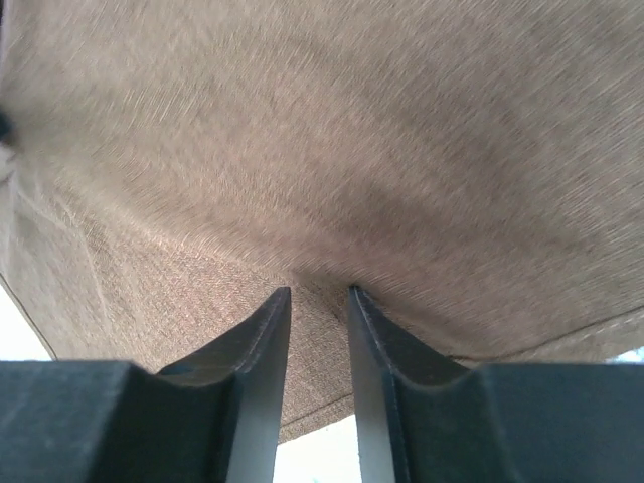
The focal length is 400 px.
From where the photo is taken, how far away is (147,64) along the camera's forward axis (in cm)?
16.9

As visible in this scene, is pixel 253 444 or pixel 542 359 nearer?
pixel 253 444

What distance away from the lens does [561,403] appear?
1.26 inches

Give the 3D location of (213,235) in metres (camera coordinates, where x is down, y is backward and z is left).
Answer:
(-0.005, -0.182, 0.050)

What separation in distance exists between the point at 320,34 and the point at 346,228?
0.067 metres

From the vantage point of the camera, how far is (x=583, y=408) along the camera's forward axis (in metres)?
0.032

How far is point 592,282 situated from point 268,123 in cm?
12.1

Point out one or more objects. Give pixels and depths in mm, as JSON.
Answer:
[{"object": "napkin", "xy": [332, 152], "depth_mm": 142}]

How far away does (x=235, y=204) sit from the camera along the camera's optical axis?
0.168 m

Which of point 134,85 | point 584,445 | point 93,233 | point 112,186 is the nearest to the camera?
point 584,445

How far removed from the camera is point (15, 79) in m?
0.217

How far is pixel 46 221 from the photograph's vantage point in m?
0.243

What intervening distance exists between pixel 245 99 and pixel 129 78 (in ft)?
0.215

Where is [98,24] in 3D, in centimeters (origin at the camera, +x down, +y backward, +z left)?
(-10.1, -17.8, 10.2)

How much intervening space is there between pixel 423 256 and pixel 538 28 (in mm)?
74

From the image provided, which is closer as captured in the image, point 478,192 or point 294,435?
point 478,192

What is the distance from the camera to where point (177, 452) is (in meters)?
0.044

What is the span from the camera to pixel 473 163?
123 millimetres
